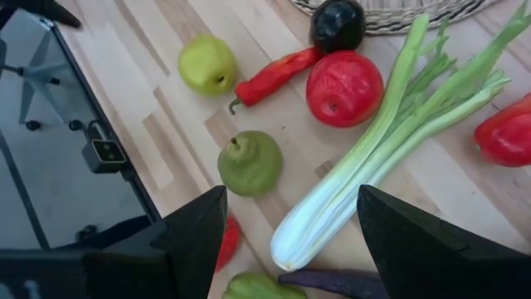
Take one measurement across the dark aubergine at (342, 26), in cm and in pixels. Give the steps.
True size ≈ 5.9 cm
Edges: (310, 26), (365, 26)
Size in the image = 365 - 310 = 55 px
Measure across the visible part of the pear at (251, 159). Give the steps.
True size ≈ 7.9 cm
Edges: (237, 194), (262, 132)
Size in the image = √((262 - 237)² + (194 - 132)²) = 67 px
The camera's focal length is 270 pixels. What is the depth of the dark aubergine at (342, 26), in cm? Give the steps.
Distance = focal length × true size / size in the image = 270 × 5.9 / 55 = 29.0 cm
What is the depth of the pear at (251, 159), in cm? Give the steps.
Distance = focal length × true size / size in the image = 270 × 7.9 / 67 = 31.8 cm
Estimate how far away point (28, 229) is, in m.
2.036
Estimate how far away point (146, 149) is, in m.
0.432
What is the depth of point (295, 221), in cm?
30.4
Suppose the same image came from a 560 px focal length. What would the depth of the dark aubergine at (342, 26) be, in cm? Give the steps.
Distance = focal length × true size / size in the image = 560 × 5.9 / 55 = 60.1 cm
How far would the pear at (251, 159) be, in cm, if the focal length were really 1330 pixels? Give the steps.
Distance = focal length × true size / size in the image = 1330 × 7.9 / 67 = 156.8 cm
